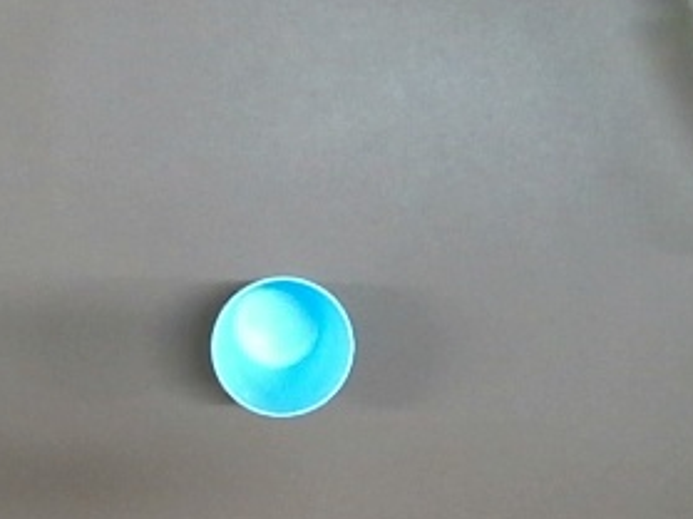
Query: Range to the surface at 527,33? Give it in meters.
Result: 0.598 meters
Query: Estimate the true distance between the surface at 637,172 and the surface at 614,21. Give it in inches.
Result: 3.5 inches
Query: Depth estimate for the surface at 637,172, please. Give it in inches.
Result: 24.2 inches
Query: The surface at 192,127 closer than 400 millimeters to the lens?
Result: no
